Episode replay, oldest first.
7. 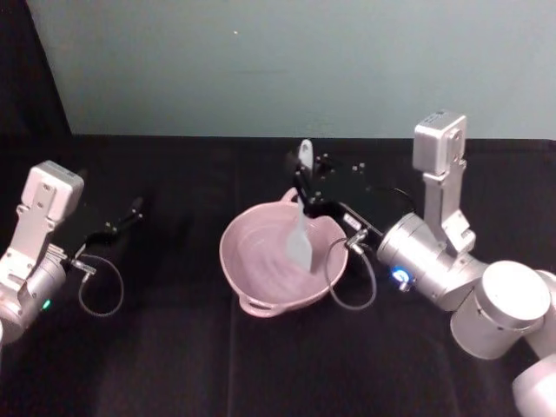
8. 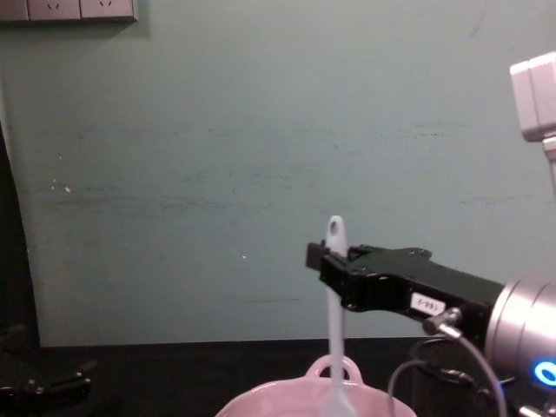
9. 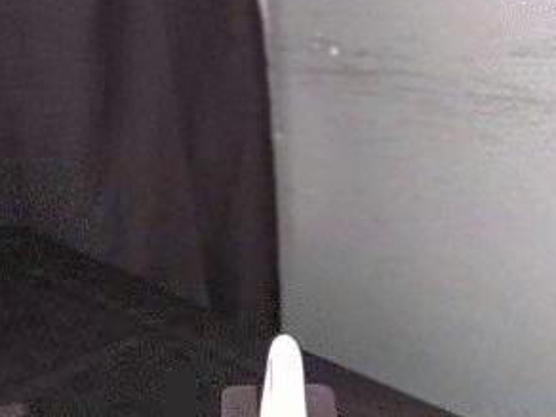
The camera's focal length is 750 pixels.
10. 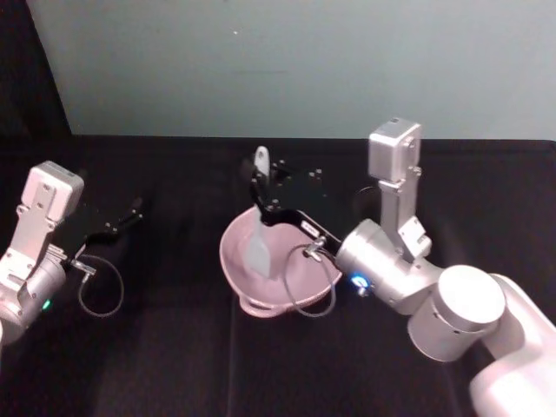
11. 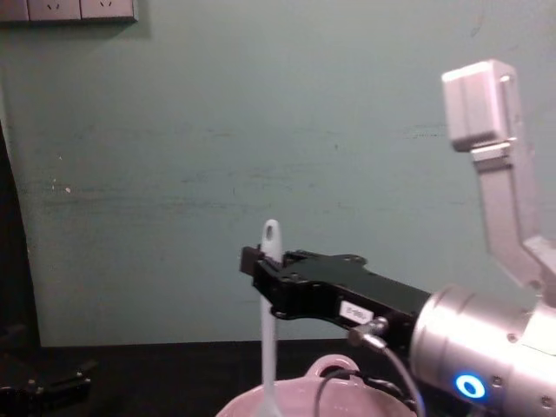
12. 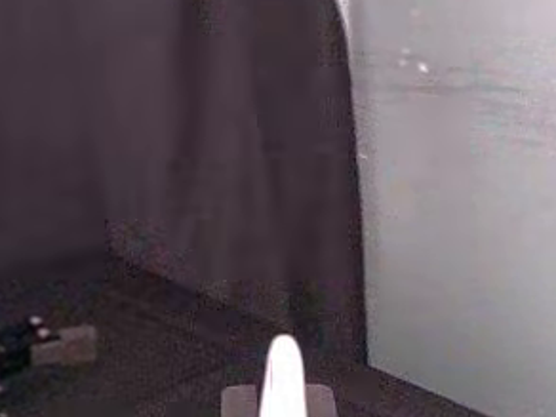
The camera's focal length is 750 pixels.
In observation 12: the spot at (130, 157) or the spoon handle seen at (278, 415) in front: The spoon handle seen at (278, 415).
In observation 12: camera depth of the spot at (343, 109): 87.9 cm.
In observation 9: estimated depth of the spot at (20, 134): 84.3 cm.
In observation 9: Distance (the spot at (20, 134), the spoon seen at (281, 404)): 76.7 cm.
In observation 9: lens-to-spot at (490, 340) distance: 84.4 cm.
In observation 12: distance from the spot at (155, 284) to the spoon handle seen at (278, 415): 61.8 cm.
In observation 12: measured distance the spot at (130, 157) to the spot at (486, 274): 42.0 cm.
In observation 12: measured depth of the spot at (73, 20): 77.2 cm.
